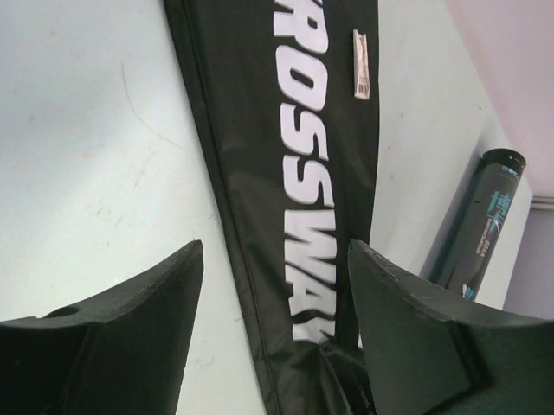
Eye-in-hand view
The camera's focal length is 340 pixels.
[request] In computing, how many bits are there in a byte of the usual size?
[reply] Eight bits
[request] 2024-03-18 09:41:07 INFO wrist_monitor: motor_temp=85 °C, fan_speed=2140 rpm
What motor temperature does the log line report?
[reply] 85 °C
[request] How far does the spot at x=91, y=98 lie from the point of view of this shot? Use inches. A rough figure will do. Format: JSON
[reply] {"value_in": 8}
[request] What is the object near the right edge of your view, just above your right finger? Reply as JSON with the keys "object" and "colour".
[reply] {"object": "cylinder with small printed text", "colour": "black"}
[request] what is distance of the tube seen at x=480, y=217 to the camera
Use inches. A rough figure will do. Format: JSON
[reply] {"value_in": 20}
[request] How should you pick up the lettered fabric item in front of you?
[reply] Pinch a fold of the fabric gently between your fingers and lift slowly so it doesn't slip or snag.
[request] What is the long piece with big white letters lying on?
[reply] It is lying on a white surface.
